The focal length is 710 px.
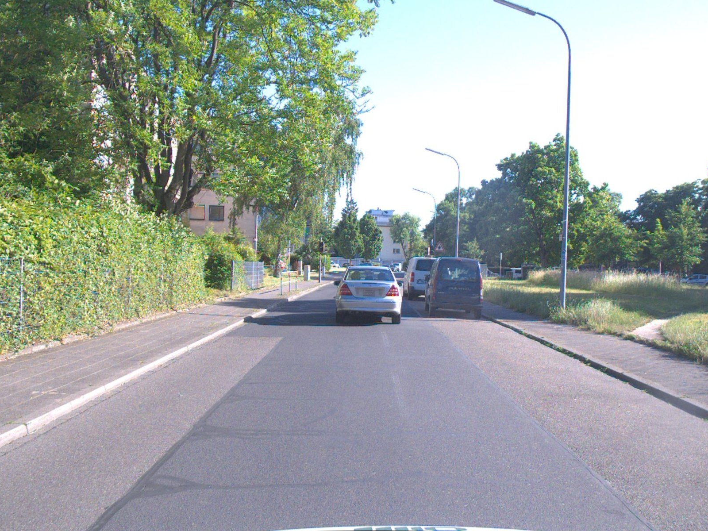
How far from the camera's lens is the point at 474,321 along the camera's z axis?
20222 mm

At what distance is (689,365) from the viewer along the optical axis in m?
11.3

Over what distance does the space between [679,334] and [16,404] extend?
479 inches

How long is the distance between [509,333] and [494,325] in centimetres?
206

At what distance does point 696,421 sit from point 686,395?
1.36 metres

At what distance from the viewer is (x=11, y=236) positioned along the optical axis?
34.1 ft

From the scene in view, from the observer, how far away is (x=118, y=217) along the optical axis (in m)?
15.5

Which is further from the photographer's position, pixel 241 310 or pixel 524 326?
pixel 241 310

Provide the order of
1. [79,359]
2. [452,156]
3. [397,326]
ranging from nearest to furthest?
[79,359] < [397,326] < [452,156]

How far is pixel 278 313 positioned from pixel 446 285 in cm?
507

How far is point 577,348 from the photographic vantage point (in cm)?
1377

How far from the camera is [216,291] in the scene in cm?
2773

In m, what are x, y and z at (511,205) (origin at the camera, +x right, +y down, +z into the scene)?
(14.50, -5.30, 65.53)

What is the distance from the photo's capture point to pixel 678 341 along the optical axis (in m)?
13.3

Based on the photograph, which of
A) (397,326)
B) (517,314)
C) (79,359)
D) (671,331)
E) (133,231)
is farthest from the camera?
(517,314)

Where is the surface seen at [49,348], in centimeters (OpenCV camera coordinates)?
(-479, 125, 1138)

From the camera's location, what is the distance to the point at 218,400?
7976mm

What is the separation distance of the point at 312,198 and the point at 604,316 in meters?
31.7

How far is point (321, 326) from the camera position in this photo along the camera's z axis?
16.9m

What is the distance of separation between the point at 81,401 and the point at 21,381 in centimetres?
131

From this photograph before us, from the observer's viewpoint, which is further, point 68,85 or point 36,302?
point 68,85

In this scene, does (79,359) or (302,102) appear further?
(302,102)

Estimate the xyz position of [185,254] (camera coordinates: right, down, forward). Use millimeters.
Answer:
(-4703, -287, 20033)
